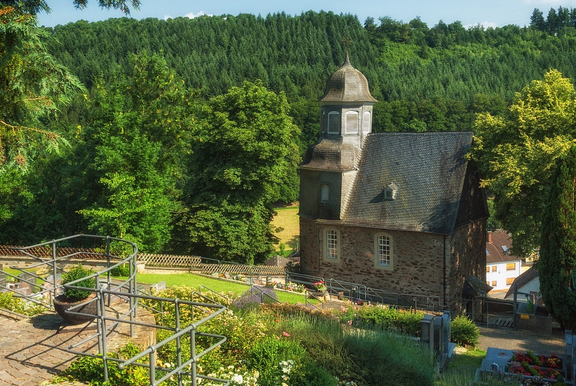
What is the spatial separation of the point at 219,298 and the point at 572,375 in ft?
26.4

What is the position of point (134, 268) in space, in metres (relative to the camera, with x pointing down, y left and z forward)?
(1.18, 2.41, 8.70)

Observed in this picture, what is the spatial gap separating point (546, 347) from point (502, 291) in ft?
126

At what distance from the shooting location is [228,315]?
33.6 ft

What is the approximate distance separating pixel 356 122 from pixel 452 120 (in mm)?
47995

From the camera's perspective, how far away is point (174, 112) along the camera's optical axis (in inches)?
1225

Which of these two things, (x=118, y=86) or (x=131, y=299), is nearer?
(x=131, y=299)

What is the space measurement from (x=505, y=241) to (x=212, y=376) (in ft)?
181

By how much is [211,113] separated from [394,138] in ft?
34.5

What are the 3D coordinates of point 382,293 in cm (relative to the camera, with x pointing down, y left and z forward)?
(472, -441, 2567)

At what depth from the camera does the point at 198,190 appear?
31.6 m

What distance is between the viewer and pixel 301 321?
38.3ft

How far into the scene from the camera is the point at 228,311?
1006 cm

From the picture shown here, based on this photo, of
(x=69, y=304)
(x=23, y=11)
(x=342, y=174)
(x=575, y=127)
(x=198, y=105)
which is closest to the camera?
(x=69, y=304)

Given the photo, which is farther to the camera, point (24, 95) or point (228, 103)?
point (228, 103)

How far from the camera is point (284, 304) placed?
553 inches

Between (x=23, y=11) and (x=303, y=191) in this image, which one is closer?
(x=23, y=11)

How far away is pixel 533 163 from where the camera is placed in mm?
21367

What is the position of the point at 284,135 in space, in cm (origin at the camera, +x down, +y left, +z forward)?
(-308, 20, 3000)

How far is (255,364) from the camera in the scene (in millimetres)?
8780

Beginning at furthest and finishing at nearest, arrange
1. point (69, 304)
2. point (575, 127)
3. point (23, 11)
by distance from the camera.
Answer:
point (575, 127), point (23, 11), point (69, 304)

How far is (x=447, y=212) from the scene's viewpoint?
2442cm

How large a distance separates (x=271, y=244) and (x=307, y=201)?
14.4ft
